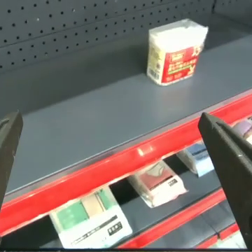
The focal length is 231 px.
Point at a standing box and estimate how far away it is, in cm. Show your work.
Position in the image: (176, 52)
Edges: (176, 82), (178, 21)
Apparent span = sqrt((178 - 176)^2 + (82 - 21)^2) = 61 px
Actual span ≈ 9.4 cm
Distance from the camera = focal length * actual span / apparent span = 231 * 9.4 / 61 = 35.6 cm
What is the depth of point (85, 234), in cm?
59.2
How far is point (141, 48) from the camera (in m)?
0.490
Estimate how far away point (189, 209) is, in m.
0.679
